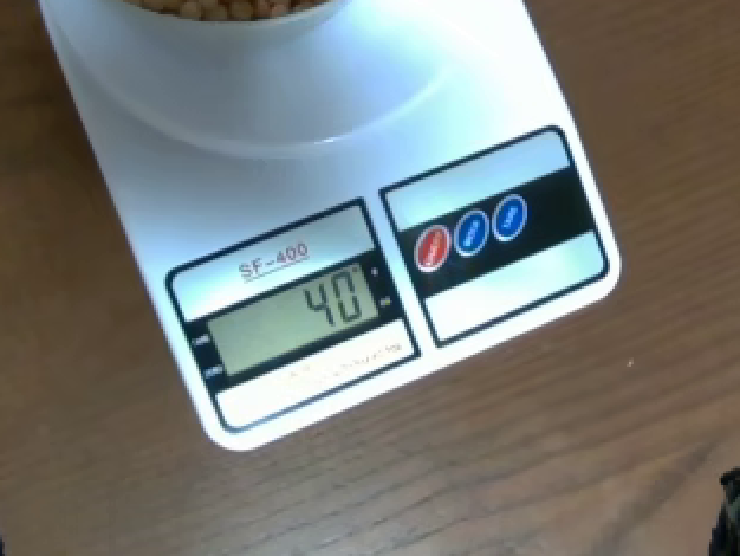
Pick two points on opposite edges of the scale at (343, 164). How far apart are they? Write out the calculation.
Actual span ~ 15.0 cm
Opposite edges: (116, 210), (540, 46)
Apparent span = sqrt((540 - 116)**2 + (210 - 46)**2) = 455 px
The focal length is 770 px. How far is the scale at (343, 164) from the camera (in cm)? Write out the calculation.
Depth = focal length * actual span / apparent span = 770 * 15.0 / 455 = 25.4 cm
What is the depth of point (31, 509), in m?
0.24
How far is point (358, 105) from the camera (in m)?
0.24
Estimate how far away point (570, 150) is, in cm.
26.2
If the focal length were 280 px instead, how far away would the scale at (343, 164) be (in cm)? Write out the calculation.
Depth = focal length * actual span / apparent span = 280 * 15.0 / 455 = 9.2 cm
